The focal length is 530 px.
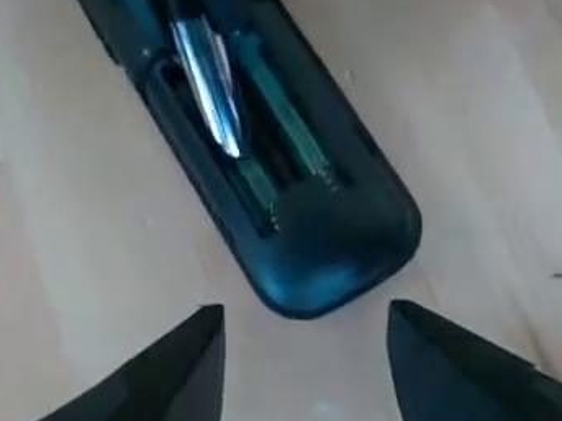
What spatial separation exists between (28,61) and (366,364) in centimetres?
12.1

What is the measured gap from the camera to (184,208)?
135mm

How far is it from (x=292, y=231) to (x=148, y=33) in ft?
0.181

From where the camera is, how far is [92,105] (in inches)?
5.61

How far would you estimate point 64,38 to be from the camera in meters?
0.147

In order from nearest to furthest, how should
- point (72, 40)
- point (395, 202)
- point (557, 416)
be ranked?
point (557, 416)
point (395, 202)
point (72, 40)

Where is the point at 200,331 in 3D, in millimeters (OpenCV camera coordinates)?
(-13, 20, 85)

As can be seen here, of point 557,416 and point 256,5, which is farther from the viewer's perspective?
point 256,5

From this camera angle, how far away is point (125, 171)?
0.455ft

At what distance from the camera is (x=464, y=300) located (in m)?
0.123

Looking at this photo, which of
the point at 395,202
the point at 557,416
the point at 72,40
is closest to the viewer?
the point at 557,416

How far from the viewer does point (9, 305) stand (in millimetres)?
138

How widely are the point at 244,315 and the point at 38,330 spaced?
5.5cm

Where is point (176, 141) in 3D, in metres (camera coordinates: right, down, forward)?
(-0.025, -0.016, 0.125)

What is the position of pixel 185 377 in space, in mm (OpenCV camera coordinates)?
(-12, 22, 69)

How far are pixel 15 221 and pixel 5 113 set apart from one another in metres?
0.031

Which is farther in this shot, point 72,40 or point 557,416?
point 72,40

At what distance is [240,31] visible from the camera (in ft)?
0.391

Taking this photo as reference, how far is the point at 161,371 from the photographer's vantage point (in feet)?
0.233

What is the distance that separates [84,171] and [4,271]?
0.114ft

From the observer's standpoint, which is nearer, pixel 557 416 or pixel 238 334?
pixel 557 416

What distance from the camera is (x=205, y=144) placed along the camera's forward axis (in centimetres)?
12.2
